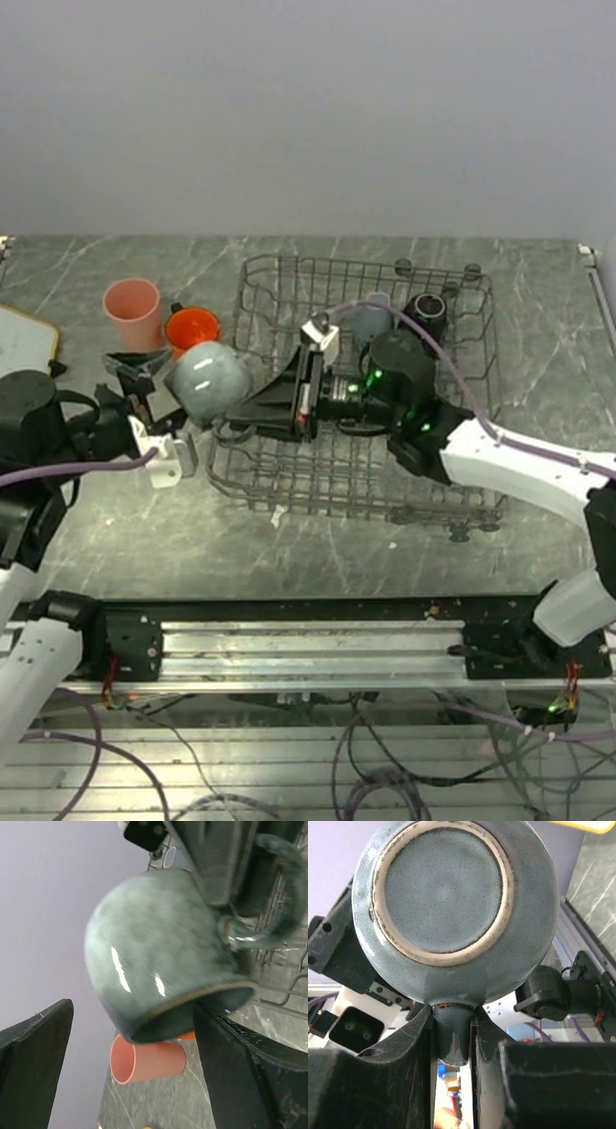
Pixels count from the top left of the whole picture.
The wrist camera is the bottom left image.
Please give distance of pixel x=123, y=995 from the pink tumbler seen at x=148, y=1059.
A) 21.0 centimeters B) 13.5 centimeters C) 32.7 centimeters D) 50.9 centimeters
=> C
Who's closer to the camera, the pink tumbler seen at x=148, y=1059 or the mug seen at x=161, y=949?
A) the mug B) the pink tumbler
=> A
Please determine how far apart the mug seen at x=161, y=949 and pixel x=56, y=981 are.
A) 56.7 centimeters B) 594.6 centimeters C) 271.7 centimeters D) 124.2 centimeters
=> A
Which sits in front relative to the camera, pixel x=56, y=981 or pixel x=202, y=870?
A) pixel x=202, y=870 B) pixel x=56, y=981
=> A
